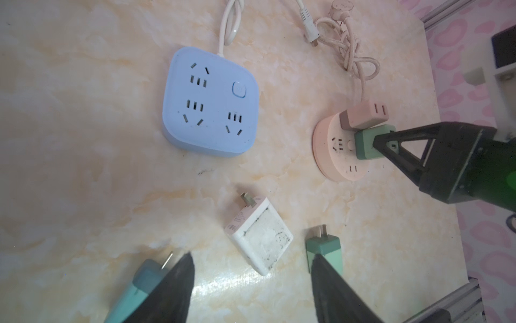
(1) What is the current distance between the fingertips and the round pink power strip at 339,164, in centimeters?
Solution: 21 cm
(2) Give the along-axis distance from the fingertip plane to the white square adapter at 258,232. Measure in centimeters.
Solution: 7 cm
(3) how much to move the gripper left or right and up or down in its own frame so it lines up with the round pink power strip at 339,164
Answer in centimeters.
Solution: 12 cm to the right, then 3 cm down
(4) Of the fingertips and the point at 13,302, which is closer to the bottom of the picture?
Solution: The point at 13,302
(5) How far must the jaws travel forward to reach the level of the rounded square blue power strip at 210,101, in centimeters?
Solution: 13 cm
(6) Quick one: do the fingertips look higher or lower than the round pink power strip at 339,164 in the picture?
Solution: Lower
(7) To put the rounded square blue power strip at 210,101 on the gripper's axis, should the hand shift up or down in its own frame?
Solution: Up
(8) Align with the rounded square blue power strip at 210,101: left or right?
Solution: Left
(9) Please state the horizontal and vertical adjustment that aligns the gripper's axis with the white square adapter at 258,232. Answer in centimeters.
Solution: 1 cm to the right, then 6 cm down
